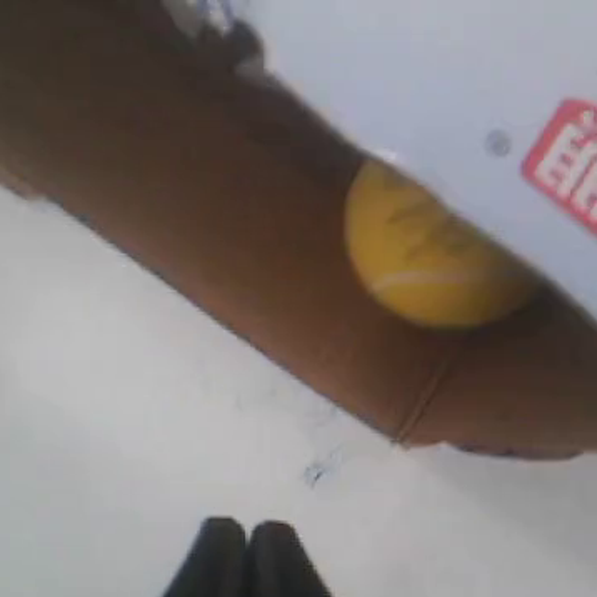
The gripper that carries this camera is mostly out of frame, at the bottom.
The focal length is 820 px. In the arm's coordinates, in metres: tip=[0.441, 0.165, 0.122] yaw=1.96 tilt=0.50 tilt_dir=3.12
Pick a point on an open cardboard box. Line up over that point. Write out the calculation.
Open cardboard box: at (185, 185)
Where the gripper would land: (152, 517)
Offset right in the picture ≈ 0.007 m
Offset up in the picture ≈ 0.093 m
Picture right, in the arm's axes = (cos(yaw), sin(yaw)) = (cos(1.96), sin(1.96)) = (-0.379, 0.925)
Picture up, in the arm's axes = (-sin(yaw), cos(yaw)) = (-0.925, -0.379)
Move = offset right × picture right + offset up × picture up = 0.007 × (-0.379, 0.925) + 0.093 × (-0.925, -0.379) = (-0.089, -0.029) m
New position = tip + move = (0.441, 0.165) + (-0.089, -0.029) = (0.352, 0.136) m
Distance to move = √((-0.089)² + (-0.029)²) = 0.094 m
Lined up already (within 0.02 m)? 0.094 ≥ 0.02, so no
